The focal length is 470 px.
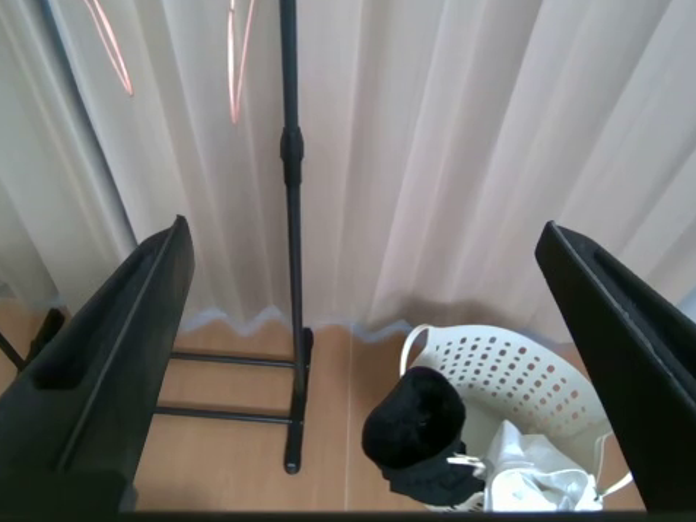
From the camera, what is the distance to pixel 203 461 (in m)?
1.183

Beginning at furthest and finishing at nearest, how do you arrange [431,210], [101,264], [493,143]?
1. [101,264]
2. [431,210]
3. [493,143]

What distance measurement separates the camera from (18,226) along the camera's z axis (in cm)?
116.1

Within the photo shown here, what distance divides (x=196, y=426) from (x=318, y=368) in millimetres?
368

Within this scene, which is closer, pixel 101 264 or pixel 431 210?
pixel 431 210

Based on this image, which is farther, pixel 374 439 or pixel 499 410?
pixel 499 410

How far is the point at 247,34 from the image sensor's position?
0.786 metres

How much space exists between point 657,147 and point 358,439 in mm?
945

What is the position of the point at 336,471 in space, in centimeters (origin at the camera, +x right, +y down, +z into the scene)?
(-3.0, 53.1, 119.1)

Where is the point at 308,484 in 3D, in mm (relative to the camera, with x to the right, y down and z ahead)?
(-97, 554, 1165)

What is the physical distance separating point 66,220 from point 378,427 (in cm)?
88.9

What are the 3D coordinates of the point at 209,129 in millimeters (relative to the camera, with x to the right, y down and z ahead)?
(-269, -256, 915)

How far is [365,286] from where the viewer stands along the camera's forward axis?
1299mm

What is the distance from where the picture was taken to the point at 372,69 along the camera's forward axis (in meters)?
0.848

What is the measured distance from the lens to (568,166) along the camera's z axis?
953 mm

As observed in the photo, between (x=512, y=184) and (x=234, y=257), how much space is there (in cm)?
67.4

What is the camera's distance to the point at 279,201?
1.103m

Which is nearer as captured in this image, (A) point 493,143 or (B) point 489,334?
(A) point 493,143

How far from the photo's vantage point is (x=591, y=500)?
812 mm

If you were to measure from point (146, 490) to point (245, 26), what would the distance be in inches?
41.79

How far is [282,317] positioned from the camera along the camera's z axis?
1479 mm

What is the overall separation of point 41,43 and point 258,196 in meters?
0.510

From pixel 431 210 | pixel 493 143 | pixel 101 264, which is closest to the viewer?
pixel 493 143
